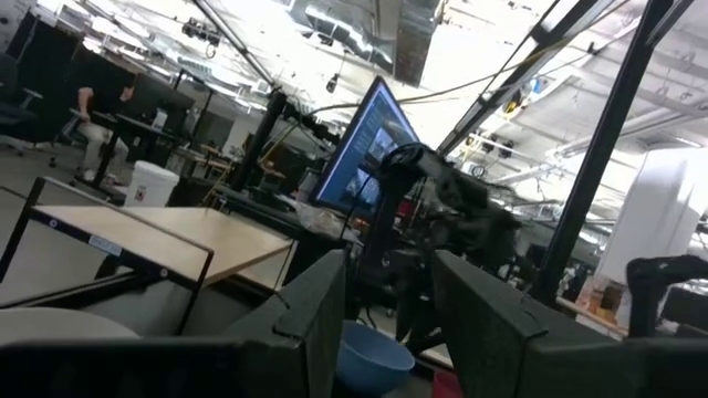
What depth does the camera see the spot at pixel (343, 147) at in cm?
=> 105
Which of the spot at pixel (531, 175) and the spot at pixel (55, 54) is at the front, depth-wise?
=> spot at pixel (55, 54)
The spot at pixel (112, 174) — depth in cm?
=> 382
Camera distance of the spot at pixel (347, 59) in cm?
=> 446
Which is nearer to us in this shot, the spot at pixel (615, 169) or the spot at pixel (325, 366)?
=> spot at pixel (325, 366)
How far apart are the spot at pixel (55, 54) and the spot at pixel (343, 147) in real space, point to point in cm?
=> 410
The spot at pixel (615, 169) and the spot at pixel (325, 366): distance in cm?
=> 472
